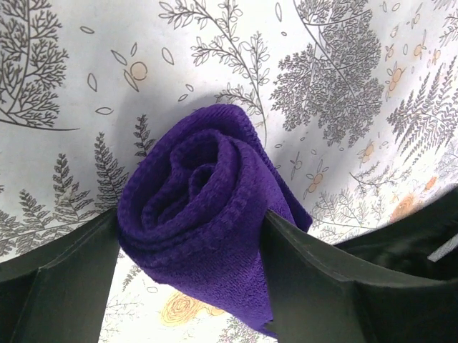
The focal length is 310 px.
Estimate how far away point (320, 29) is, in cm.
16.7
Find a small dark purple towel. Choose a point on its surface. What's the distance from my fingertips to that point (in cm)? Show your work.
Where the fingertips would meet: at (188, 215), depth ≈ 14.9 cm
Small dark purple towel: at (197, 189), depth ≈ 13.1 cm
Ahead = object depth - fingertip depth = 13.1 - 14.9 = -1.8 cm
Right of the fingertips ≈ 0.4 cm
Down from the fingertips ≈ -1.3 cm
Distance = sqrt(ahead^2 + right^2 + down^2) = sqrt((-1.8)^2 + 0.4^2 + (-1.3)^2) = 2.3 cm
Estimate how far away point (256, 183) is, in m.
0.13
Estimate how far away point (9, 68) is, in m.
0.10
